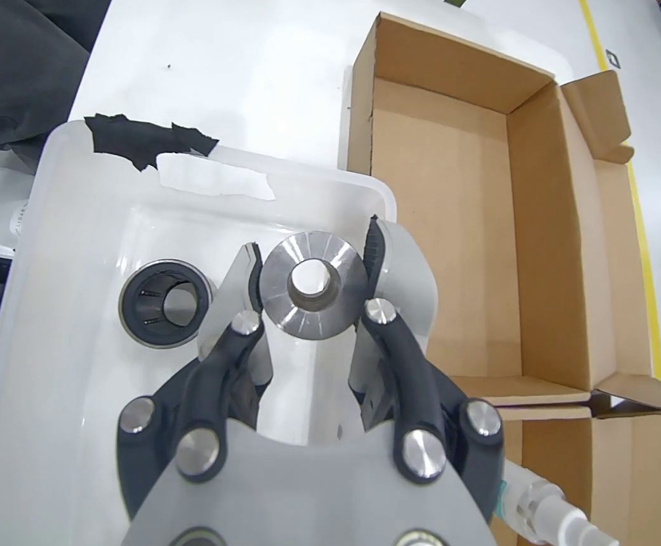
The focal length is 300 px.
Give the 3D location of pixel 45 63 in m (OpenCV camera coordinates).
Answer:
(-0.345, -0.249, 0.310)

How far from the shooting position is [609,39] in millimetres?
1623

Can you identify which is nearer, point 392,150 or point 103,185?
point 103,185

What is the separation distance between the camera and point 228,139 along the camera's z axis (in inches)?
10.37

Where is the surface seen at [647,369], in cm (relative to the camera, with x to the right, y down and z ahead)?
(43.4, 13.5, 39.7)

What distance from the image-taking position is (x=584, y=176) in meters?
0.33

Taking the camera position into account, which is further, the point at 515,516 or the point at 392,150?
the point at 392,150

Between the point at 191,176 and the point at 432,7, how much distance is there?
0.39 m

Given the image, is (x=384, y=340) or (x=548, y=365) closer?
(x=384, y=340)

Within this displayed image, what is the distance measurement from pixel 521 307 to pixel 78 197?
39.7 centimetres

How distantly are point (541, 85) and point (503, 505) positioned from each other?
39.4 cm

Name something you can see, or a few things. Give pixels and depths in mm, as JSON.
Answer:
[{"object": "translucent plastic bin", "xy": [58, 239], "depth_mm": 160}, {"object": "black-rimmed bearing", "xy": [164, 303], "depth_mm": 181}, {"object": "shiny metal bushing", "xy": [338, 266], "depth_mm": 115}]

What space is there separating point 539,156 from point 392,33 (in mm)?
204

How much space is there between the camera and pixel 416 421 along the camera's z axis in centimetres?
6.6

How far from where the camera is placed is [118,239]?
0.23 meters

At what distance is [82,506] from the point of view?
0.687 feet

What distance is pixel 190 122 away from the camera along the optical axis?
0.26 metres

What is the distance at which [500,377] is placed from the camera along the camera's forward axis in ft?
0.98
